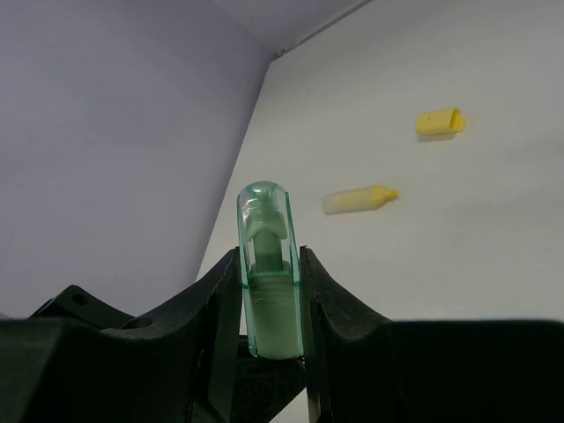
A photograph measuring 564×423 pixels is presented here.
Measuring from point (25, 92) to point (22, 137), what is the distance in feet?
0.221

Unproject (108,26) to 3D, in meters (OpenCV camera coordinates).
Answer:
(-0.294, -0.314, 0.578)

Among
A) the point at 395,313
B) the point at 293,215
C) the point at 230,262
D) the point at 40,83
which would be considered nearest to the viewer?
the point at 230,262

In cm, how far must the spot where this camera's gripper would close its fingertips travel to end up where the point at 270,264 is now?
0.2

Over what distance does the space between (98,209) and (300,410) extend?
441 millimetres

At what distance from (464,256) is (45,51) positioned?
63.5 cm

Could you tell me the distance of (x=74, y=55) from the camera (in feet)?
1.803

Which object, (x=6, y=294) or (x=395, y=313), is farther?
(x=6, y=294)

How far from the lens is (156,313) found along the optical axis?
0.084 metres

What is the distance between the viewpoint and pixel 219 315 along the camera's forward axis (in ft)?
0.292

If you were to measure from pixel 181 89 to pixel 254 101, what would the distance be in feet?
0.524

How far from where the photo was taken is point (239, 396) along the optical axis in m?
0.155

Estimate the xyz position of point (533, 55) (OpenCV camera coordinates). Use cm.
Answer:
(21.4, -13.5, 29.5)

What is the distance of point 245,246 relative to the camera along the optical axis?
0.144 meters

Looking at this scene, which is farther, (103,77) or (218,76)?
(218,76)

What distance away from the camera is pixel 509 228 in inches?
10.31

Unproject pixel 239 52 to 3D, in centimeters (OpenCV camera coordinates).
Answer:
(-9.3, -33.7, 72.3)

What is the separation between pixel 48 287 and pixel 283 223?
0.546 m

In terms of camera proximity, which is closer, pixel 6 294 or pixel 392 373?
pixel 392 373

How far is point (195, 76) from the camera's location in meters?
0.668

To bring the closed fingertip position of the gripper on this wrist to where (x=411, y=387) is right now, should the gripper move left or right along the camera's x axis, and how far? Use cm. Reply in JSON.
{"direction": "right", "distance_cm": 1.6}

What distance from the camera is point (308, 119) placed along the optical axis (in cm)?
53.8

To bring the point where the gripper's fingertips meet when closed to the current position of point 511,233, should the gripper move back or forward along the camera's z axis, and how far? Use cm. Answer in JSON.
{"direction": "forward", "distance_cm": 11.1}

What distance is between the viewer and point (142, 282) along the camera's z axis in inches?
24.14

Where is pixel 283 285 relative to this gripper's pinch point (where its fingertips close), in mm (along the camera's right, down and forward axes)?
(5, 12, 3)

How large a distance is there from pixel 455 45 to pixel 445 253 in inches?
8.94

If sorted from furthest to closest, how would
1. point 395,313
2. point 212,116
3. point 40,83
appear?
point 212,116, point 40,83, point 395,313
